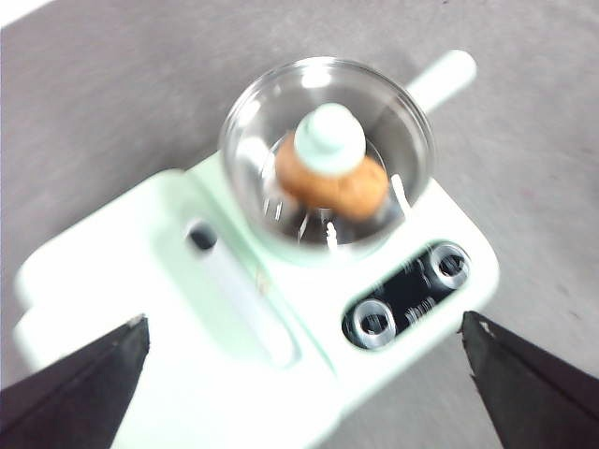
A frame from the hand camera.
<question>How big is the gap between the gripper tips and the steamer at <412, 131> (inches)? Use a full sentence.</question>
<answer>Right now, the steamer at <412, 131> is 8.9 in from the gripper tips.</answer>
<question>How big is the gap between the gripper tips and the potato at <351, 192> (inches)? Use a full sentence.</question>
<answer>Right now, the potato at <351, 192> is 8.0 in from the gripper tips.</answer>
